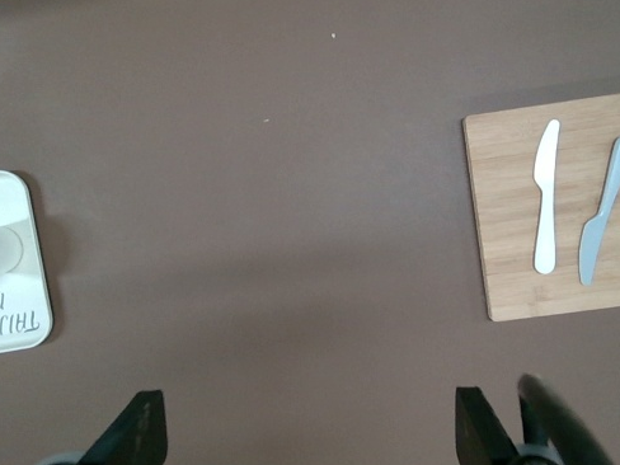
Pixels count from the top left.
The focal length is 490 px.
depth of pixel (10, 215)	62.7 centimeters
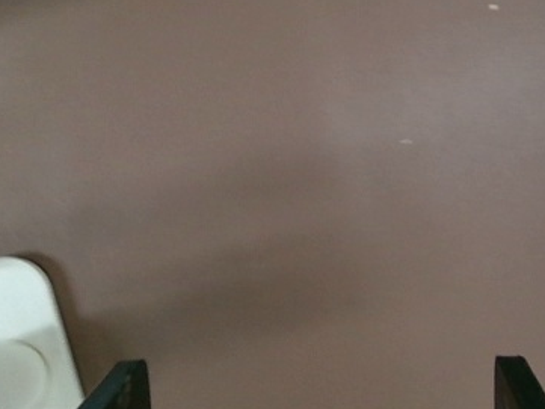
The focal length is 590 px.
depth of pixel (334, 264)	46.8 centimeters
